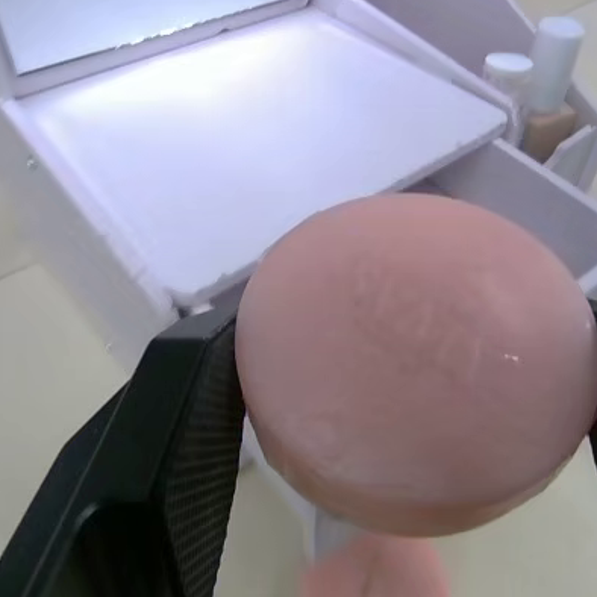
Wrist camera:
The round pink makeup sponge at [420, 346] is approximately 2.1 inches in width.
The round pink makeup sponge at [420, 346] lies at roughly 3.2 inches from the camera.
